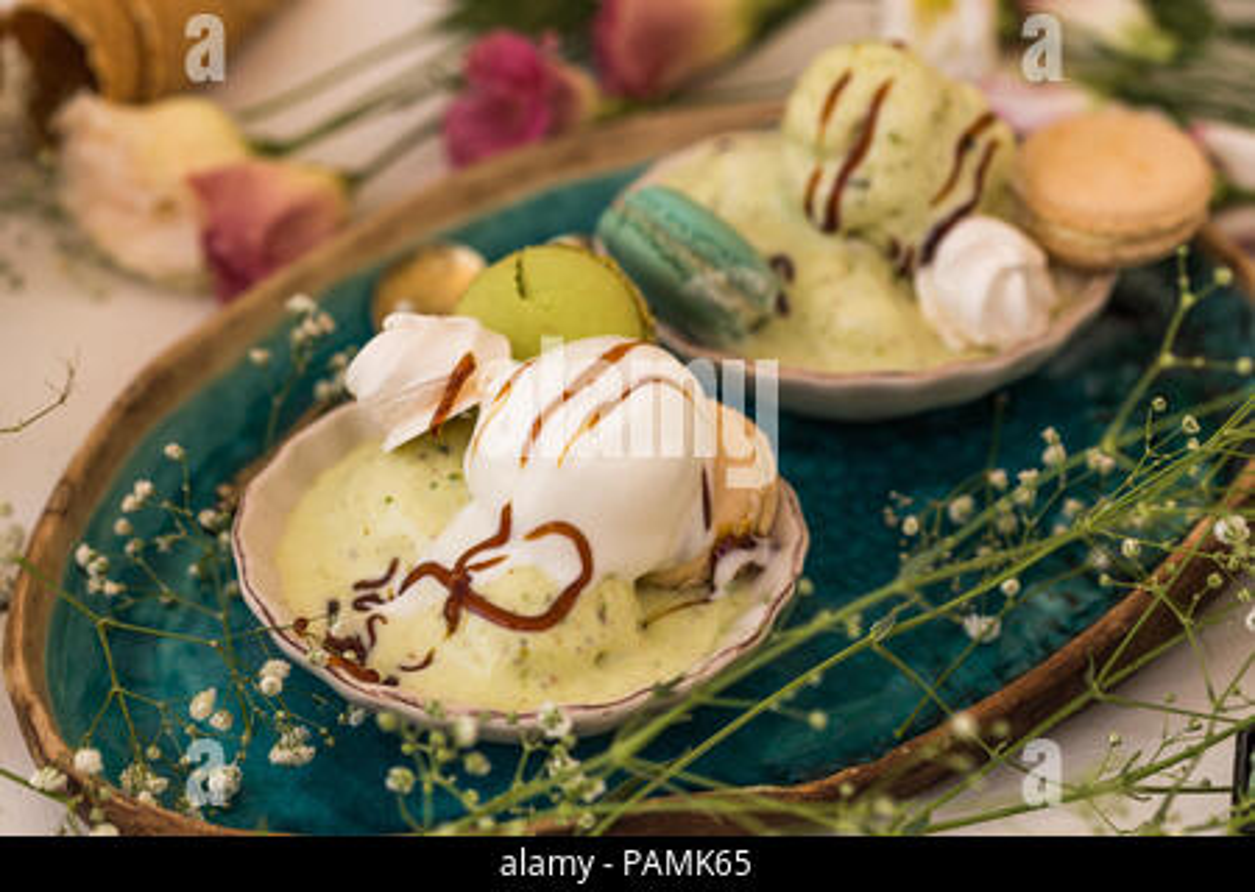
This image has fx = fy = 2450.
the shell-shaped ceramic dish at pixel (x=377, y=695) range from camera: 49.8 centimeters
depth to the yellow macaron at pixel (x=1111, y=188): 60.1 centimeters
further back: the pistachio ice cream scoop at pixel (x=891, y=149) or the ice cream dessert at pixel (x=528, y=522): The pistachio ice cream scoop
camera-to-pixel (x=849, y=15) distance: 78.8 centimeters
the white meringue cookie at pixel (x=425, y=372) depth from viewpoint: 52.9 centimeters
